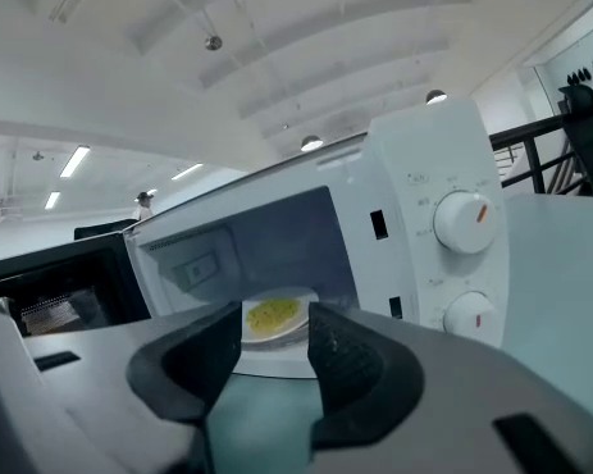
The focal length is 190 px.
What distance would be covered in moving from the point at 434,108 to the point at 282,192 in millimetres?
137

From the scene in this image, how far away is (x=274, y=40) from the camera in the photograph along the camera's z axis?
2.104 meters

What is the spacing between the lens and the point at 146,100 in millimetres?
1610

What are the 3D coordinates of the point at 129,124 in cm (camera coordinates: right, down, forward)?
(-184.2, -119.5, 144.5)

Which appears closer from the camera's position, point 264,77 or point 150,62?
point 150,62

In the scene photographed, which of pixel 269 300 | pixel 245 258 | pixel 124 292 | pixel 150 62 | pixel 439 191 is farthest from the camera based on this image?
pixel 150 62

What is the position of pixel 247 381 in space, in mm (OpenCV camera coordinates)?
(-63, 209, 246)

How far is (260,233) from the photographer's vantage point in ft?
1.583

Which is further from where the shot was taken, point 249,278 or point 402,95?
point 402,95

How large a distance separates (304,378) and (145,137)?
264.6 cm

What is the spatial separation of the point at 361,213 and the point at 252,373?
247 millimetres

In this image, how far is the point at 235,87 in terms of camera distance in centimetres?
285.8

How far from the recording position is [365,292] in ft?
0.574

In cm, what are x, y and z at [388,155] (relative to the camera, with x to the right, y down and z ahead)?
(6.4, -5.3, 11.9)

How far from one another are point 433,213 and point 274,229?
383mm

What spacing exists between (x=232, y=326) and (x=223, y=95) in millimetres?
4208

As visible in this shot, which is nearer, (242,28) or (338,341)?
(338,341)

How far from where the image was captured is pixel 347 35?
2235 mm

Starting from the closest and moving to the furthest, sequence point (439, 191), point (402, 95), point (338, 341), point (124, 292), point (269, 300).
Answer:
point (338, 341) → point (439, 191) → point (124, 292) → point (269, 300) → point (402, 95)

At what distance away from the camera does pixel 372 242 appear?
163 millimetres

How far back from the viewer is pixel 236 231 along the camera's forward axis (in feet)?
1.614

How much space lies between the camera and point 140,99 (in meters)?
1.522

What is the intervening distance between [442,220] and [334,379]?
0.111m
